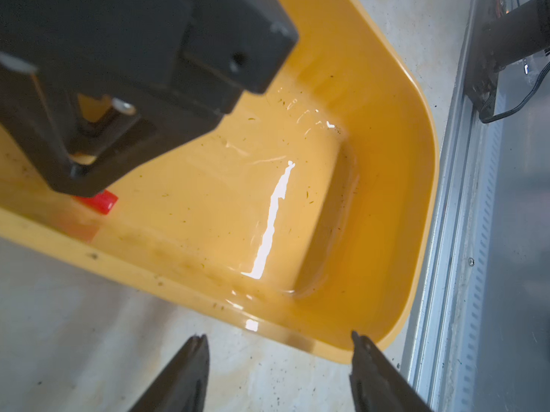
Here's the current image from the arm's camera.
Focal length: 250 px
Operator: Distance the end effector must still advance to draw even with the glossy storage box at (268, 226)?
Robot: 3.0 in
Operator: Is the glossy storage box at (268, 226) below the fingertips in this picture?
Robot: no
